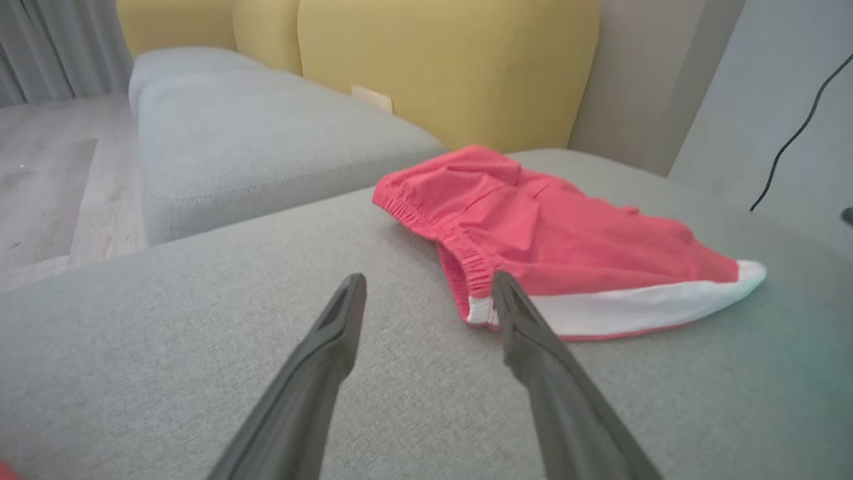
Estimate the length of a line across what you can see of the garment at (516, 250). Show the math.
True size ~ 25.9 cm
Edge pixels: (373, 196), (696, 319)
Apparent size = sqrt((696 - 373)**2 + (319 - 196)**2) = 346 px
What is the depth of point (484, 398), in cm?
17.6
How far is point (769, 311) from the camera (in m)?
0.26
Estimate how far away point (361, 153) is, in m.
0.59
